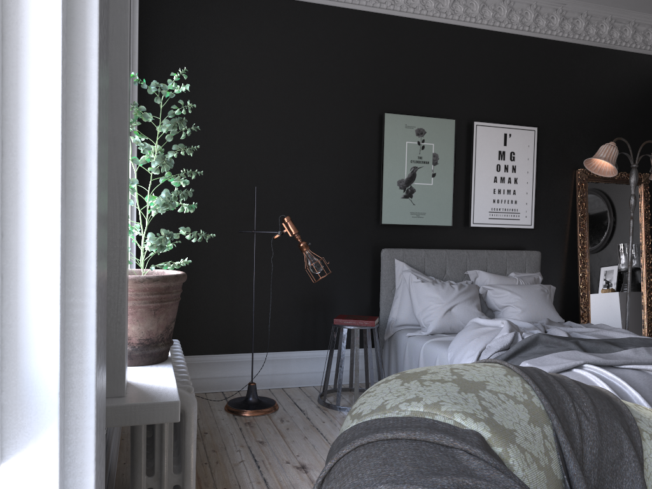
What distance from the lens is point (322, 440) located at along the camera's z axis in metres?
3.89

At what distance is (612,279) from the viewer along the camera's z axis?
6.17 meters

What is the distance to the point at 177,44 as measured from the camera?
480 centimetres

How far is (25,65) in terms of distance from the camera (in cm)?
55

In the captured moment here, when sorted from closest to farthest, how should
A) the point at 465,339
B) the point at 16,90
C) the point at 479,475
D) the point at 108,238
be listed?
the point at 16,90 < the point at 479,475 < the point at 108,238 < the point at 465,339

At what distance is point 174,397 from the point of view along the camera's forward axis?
1.72 m

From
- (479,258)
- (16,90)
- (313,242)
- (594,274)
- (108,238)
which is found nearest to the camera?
(16,90)

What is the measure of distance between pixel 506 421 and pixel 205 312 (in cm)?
419

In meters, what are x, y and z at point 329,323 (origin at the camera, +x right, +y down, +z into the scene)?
(0.03, 0.64, 5.33)

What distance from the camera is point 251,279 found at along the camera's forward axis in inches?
200

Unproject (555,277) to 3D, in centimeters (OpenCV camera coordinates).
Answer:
(248, 24, 609)

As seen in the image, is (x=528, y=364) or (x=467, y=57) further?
(x=467, y=57)

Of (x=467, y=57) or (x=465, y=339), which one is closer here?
(x=465, y=339)

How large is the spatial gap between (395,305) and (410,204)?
101 cm

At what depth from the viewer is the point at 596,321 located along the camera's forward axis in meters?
6.08

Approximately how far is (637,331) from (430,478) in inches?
253

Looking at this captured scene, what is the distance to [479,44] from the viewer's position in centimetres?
569

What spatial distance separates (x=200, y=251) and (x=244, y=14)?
2.11m

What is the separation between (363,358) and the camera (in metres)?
5.43

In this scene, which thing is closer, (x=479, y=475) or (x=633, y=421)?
(x=479, y=475)

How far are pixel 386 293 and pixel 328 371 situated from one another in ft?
3.40

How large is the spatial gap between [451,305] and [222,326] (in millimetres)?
2015

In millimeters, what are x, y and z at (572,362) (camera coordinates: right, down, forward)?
(1428, 620, 3276)
